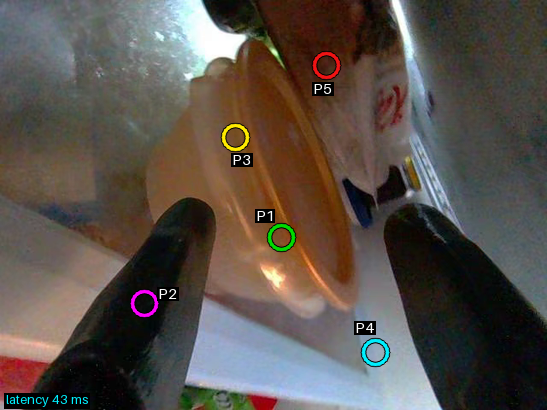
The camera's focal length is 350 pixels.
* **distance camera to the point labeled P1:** 14.2 cm
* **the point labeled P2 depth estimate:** 6.2 cm
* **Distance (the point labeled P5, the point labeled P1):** 15.0 cm
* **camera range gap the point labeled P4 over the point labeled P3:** 29.6 cm
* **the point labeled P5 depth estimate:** 23.9 cm
